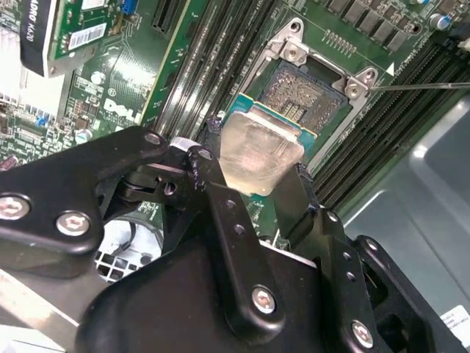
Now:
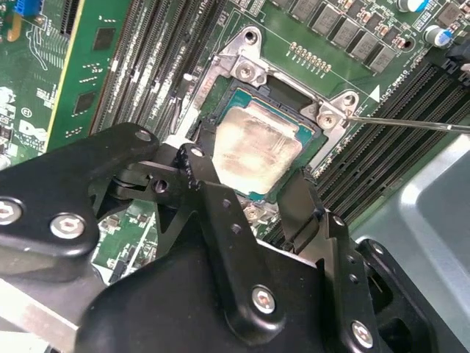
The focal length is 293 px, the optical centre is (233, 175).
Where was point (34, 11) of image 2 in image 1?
[132, 10]
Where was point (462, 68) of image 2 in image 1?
[458, 46]
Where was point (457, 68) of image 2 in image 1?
[454, 46]
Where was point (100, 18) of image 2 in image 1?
[192, 13]
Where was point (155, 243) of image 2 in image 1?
hidden
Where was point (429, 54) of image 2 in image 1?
[432, 36]
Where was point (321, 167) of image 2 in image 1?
[346, 132]
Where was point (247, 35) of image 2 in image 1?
[293, 25]
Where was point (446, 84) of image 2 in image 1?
[446, 60]
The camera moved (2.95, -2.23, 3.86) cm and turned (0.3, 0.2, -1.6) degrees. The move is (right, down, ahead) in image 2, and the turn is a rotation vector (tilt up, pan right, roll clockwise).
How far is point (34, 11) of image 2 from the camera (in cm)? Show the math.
Match in image 1: (132, 10)
Lens distortion: small
Corrected for the turn = (132, 10) rotated by (-0.3, -0.2, 1.6) degrees = (136, 9)
Shift in x = 136 - 34 = 102 px
Pixels from centre = 136 - 233 = -97 px
Depth = (focal length * move right - pixels from centre * move ahead) / shift = (293 * 2.95 - (-97) * 3.86) / 102 = (864.35 - (-374.42)) / 102 = 1238.77 / 102 = 12.1 cm
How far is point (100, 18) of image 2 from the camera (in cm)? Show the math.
Match in image 1: (192, 13)
Lens distortion: small
Corrected for the turn = (192, 13) rotated by (-0.3, -0.2, 1.6) degrees = (196, 14)
Shift in x = 196 - 100 = 96 px
Pixels from centre = 196 - 233 = -37 px
Depth = (focal length * move right - pixels from centre * move ahead) / shift = (293 * 2.95 - (-37) * 3.86) / 96 = (864.35 - (-142.82)) / 96 = 1007.17 / 96 = 10.5 cm
